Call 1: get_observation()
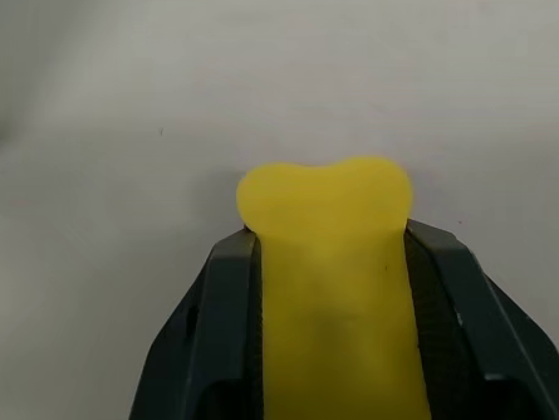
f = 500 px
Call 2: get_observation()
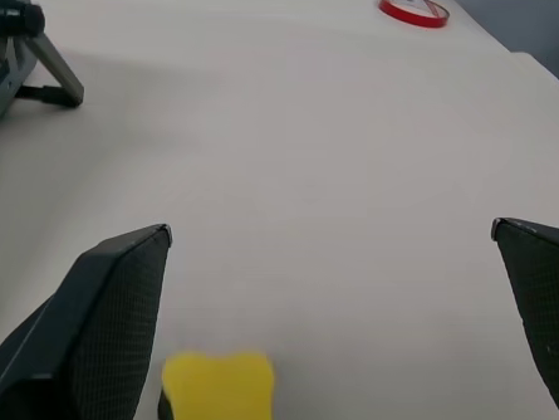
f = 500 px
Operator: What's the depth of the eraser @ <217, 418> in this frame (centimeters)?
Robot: 14.1
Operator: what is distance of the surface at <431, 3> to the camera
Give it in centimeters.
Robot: 60.1
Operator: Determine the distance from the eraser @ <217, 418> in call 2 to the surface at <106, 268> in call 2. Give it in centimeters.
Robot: 8.4
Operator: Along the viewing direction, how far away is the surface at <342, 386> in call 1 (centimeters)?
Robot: 8.5
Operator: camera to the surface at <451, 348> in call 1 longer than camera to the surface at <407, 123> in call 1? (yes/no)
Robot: no
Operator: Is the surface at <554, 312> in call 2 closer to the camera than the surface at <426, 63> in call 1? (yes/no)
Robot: yes
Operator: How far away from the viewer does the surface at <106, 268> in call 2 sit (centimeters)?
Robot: 7.4
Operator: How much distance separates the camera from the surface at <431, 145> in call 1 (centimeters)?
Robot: 11.6
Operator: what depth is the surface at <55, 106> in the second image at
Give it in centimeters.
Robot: 27.9
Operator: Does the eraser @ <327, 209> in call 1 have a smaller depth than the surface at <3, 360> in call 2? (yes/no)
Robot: no
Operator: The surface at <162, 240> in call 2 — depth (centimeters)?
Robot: 10.2
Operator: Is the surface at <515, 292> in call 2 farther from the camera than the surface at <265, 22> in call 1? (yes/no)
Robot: no
